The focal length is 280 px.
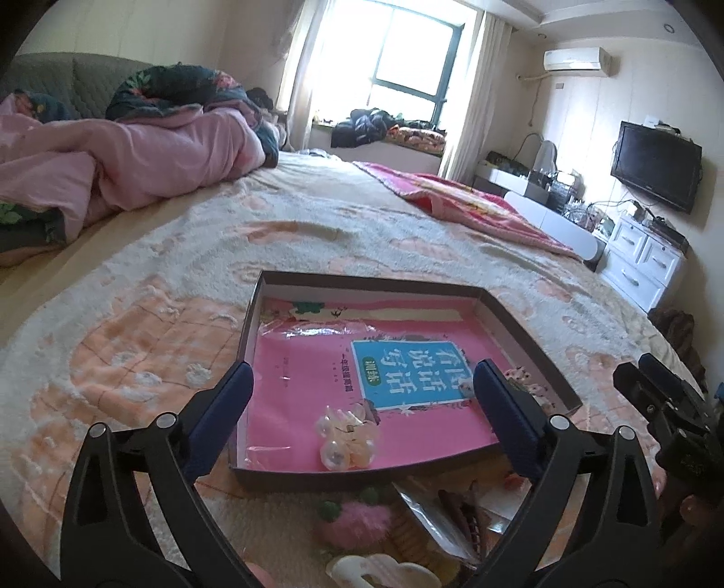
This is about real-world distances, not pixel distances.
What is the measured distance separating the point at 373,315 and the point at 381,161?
8.596 ft

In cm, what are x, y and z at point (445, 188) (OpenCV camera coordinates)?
(43.9, -52.3, 134.7)

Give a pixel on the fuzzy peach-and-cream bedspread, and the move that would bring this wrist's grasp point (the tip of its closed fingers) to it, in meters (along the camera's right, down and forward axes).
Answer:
(150, 290), offset (-0.255, -0.033, 0.136)

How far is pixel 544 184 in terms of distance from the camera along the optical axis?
6.696ft

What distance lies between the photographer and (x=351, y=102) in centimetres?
266.8

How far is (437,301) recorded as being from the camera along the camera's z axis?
14.29 inches

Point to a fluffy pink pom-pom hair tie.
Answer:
[353,520]

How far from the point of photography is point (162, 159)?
0.449 meters

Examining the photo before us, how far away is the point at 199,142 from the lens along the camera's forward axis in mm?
542

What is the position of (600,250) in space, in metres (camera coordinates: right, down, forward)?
(1.524, -0.244, 1.281)

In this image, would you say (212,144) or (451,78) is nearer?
(212,144)

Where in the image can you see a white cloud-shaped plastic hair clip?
[376, 571]

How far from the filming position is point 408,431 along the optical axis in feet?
0.644

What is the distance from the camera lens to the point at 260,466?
0.148 meters

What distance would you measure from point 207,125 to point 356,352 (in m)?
0.701

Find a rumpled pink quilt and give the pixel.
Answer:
(136, 149)

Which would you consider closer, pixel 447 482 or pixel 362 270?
pixel 447 482

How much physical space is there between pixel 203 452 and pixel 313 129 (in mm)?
2859

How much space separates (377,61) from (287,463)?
3649 mm

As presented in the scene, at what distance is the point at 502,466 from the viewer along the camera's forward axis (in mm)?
174

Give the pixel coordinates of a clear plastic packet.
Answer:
(462,514)

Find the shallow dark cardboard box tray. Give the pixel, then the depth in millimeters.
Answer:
(290, 480), 123 millimeters

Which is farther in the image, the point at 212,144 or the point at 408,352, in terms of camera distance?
the point at 212,144
